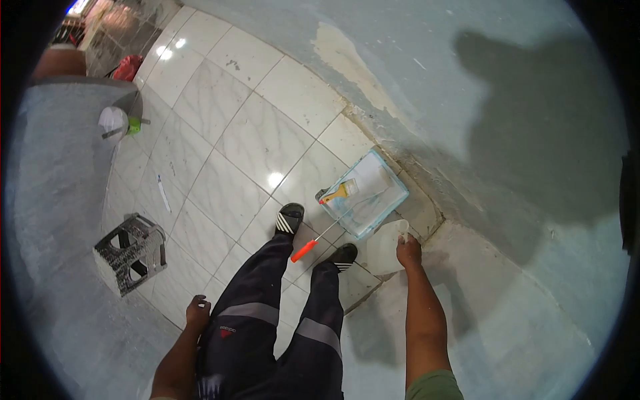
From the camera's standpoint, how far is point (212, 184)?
988 millimetres

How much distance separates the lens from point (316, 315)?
0.674m

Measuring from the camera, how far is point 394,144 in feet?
2.852

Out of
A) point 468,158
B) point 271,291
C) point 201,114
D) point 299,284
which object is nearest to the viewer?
point 468,158

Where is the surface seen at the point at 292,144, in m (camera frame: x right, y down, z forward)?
(-0.134, -0.264, 0.924)

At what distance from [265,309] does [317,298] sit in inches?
10.38

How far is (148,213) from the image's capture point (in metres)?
1.031

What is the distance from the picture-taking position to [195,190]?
996mm

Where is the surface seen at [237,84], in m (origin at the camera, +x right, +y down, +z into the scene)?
(-0.419, -0.586, 0.843)

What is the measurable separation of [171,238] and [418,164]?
4.932 ft

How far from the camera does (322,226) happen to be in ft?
3.325

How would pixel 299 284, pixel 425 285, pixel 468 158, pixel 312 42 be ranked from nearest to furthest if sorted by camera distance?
pixel 468 158 < pixel 425 285 < pixel 312 42 < pixel 299 284

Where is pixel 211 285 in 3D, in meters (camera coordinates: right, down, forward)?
(-0.734, 0.554, 1.147)

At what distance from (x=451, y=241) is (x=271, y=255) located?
885 millimetres

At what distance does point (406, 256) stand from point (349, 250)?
50.6 cm

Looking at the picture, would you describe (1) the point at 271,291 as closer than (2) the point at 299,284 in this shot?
Yes

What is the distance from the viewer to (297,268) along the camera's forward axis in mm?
1098

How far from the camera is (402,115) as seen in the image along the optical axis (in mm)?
549

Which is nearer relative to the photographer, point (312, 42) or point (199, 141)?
point (312, 42)

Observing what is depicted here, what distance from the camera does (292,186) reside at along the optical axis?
0.973 meters

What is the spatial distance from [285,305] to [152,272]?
0.946 m

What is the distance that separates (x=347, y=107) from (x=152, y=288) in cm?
199.5
